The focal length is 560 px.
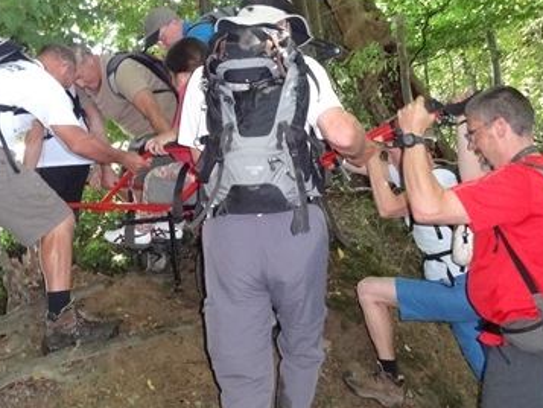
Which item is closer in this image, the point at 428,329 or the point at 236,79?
the point at 236,79

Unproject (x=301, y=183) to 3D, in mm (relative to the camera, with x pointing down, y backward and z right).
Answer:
(-105, -2789, 140)

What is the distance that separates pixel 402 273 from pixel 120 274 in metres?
4.13

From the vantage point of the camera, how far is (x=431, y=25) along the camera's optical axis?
8.11 metres

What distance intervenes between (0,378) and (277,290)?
1.86m

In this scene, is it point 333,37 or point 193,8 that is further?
point 333,37

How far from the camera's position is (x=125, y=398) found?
143 inches

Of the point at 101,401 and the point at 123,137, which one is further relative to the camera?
the point at 123,137

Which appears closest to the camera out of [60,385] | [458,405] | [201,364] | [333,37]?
[60,385]

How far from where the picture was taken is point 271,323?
306cm

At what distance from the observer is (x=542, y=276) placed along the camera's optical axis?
3.05 m

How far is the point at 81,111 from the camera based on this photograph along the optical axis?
4178 millimetres

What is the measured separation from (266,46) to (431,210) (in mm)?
1152

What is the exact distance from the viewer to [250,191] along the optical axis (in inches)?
109

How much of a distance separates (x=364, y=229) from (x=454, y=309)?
4178 mm

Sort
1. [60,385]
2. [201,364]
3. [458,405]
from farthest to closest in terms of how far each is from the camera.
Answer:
[458,405]
[201,364]
[60,385]

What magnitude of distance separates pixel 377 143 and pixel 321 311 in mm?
1038

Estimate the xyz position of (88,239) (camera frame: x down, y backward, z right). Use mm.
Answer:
(404, -6155, -2058)

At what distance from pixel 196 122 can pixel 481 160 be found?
1936mm

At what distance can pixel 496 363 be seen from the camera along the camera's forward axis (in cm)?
322

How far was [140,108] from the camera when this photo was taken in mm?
4326

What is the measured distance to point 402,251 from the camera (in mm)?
8429

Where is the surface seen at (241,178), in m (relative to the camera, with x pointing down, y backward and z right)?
(-0.13, -2.76, -0.16)
